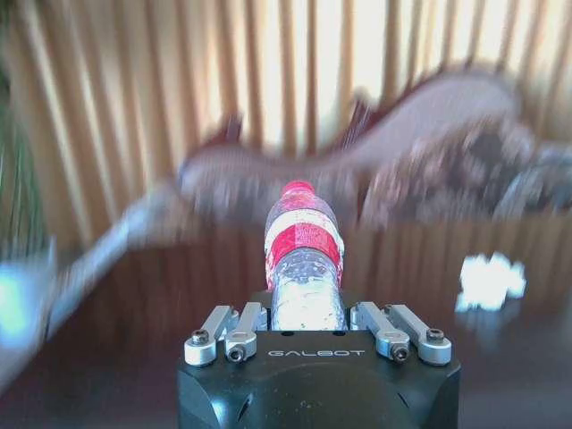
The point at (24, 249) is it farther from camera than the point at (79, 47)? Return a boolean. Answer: false
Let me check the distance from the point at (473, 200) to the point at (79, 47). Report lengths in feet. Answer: 7.0 ft
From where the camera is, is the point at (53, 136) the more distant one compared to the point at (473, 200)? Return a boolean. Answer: true
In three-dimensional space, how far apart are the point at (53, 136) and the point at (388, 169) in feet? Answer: 6.2 ft
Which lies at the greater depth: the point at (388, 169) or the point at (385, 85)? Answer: the point at (385, 85)
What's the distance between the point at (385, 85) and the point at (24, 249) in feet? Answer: 6.6 ft
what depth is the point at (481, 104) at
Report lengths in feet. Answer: 5.1 ft
